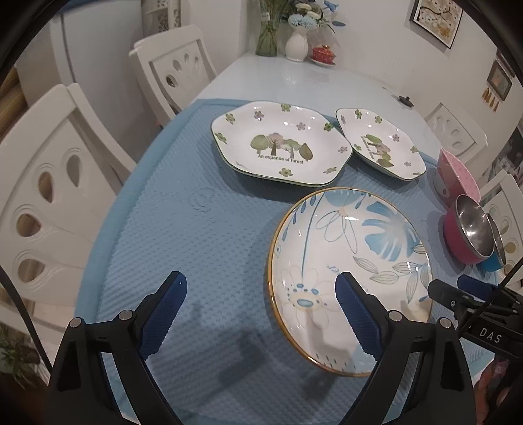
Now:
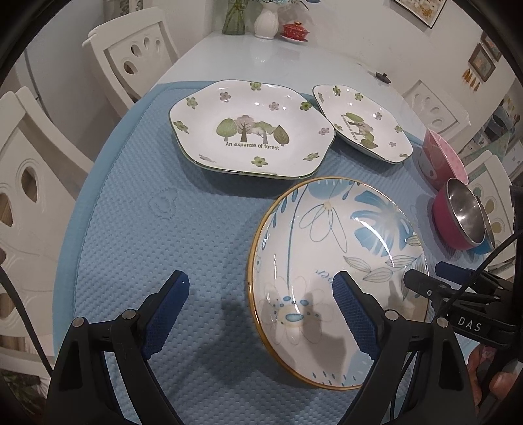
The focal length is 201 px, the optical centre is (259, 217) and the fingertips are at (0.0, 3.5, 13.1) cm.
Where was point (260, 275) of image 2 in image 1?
[279, 261]
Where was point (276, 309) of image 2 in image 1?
[289, 292]
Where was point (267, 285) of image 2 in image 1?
[284, 271]
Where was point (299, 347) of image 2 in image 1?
[307, 329]
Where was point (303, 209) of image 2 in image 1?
[320, 213]
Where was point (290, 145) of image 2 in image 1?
[313, 161]
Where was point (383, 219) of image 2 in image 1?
[391, 228]
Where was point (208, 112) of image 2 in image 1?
[244, 127]
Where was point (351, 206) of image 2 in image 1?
[363, 214]
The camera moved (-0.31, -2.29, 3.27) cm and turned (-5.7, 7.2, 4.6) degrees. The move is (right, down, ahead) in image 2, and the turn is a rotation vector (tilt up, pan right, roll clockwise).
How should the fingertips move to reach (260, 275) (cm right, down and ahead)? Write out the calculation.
Same point in image 1: (279, 261)
Lens distortion: small
Without the rotation = (279, 261) rotated by (5.7, -7.2, -4.6) degrees = (256, 240)
Shift in y = 240 - 275 = -35 px
Pixels from centre = 240 - 217 = 23 px
Depth = (focal length * move down - pixels from centre * move ahead) / shift = (201 * (-2.29) - 23 * 3.27) / (-35) = (-460.29 - 75.21) / (-35) = -535.5 / (-35) = 15.3 cm
Right of the camera = (x - centre x) * depth / focal length = (260 - 259) * 15.3 / 201 = 0.1 cm
Down from the camera = (y - centre y) * depth / focal length = (275 - 217) * 15.3 / 201 = 4.4 cm
From the fingertips = (right, down, depth) - fingertips = (0.1, 4.4, 15.3) - (0.0, 3.5, 13.1) = (0.1, 0.9, 2.2) cm
Between the fingers? no
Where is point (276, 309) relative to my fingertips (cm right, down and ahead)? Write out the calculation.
Same point in image 1: (289, 292)
Lens distortion: small
Without the rotation = (289, 292) rotated by (5.7, -7.2, -4.6) degrees = (268, 268)
Shift in y = 268 - 309 = -41 px
Pixels from centre = 268 - 217 = 51 px
Depth = (focal length * move down - pixels from centre * move ahead) / shift = (201 * (-2.29) - 51 * 3.27) / (-41) = (-460.29 - 166.77) / (-41) = -627.06 / (-41) = 15.3 cm
Right of the camera ~ 1.4 cm
Down from the camera ~ 7.5 cm
From the fingertips = (right, down, depth) - fingertips = (1.4, 7.5, 15.3) - (0.0, 3.5, 13.1) = (1.4, 4.0, 2.2) cm
Between the fingers? no
